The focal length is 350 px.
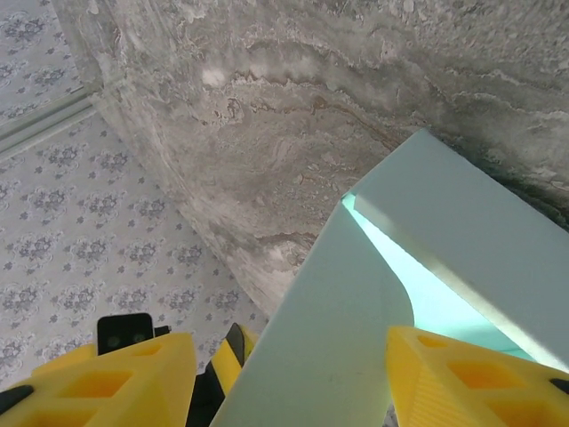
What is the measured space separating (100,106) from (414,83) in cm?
57.6

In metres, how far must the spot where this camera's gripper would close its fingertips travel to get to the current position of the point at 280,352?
0.003

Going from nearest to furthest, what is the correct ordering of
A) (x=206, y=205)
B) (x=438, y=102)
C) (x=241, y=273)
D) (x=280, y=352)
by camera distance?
1. (x=280, y=352)
2. (x=438, y=102)
3. (x=206, y=205)
4. (x=241, y=273)

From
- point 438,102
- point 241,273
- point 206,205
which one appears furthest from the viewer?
point 241,273

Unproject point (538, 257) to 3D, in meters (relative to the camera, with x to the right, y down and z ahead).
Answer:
(0.076, 0.013, 0.103)

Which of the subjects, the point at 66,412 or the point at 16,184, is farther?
the point at 16,184

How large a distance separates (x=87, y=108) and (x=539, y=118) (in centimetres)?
72.7

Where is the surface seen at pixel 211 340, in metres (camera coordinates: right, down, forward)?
(-0.141, 0.239, 0.655)

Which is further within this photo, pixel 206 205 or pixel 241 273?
pixel 241 273

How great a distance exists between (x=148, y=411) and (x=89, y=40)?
1.457 feet

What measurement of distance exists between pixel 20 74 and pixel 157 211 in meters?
0.30

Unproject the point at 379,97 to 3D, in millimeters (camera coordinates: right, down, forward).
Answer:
(38, -48, 141)

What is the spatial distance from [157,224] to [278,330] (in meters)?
0.62

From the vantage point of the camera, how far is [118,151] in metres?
0.67

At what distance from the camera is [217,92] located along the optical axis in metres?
0.24

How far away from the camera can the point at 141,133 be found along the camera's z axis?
0.48m

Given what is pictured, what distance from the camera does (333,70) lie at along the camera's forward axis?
0.15 metres

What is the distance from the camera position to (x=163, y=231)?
2.183 ft

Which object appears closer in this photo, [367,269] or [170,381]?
[170,381]

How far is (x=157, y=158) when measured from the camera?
50.3 cm

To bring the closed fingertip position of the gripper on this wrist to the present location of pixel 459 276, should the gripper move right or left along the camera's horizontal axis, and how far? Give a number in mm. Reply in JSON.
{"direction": "right", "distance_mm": 47}

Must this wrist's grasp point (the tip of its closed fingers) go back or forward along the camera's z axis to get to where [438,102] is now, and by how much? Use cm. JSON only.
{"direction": "forward", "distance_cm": 3.0}

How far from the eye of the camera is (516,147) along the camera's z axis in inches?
4.44

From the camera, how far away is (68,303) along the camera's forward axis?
0.59 metres

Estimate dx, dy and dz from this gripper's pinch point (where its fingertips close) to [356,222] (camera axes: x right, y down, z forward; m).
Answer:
(0.022, -0.032, 0.021)

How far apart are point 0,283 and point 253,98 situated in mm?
605

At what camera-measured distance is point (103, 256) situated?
62.6 centimetres
